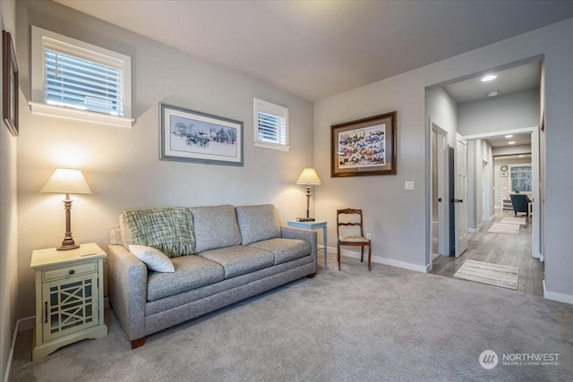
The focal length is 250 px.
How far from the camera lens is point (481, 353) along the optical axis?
168 cm

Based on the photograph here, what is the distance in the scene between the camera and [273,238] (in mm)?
3252

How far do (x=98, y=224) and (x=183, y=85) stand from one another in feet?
5.74

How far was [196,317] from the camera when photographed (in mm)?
2102

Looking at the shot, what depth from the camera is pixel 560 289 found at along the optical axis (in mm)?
2441

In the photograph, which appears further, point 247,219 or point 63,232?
point 247,219

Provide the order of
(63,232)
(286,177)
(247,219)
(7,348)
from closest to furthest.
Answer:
(7,348) < (63,232) < (247,219) < (286,177)

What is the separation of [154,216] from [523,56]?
413cm

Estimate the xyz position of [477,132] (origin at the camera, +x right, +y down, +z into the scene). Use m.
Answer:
(3.52, -1.07, 4.60)

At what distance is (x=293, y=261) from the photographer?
9.30 feet

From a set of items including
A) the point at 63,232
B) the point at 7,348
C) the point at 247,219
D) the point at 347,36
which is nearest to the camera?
the point at 7,348

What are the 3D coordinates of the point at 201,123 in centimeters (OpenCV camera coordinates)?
(-103, -82, 304)

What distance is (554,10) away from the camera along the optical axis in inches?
88.6

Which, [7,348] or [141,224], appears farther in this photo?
[141,224]

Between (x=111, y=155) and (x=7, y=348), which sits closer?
(x=7, y=348)

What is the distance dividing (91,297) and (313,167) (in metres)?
3.64

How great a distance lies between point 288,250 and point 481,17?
9.66 feet

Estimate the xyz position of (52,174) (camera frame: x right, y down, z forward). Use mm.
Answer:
(-1940, -134, 2066)

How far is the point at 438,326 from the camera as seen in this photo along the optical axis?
202 centimetres

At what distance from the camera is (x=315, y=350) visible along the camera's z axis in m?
1.71

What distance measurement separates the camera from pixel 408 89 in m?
3.47

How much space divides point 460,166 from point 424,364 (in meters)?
3.79

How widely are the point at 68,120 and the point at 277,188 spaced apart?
2590 millimetres
